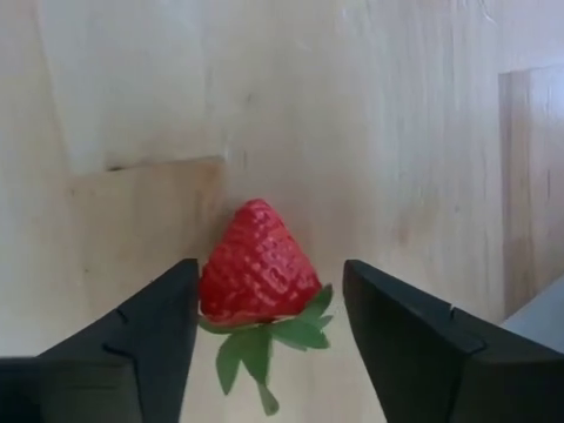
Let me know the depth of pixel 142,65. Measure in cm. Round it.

10

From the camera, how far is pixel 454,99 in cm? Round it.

12

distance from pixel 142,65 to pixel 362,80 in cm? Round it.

6

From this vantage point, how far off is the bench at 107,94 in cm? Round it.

10

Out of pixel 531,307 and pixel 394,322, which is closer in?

pixel 394,322

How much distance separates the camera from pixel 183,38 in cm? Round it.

10

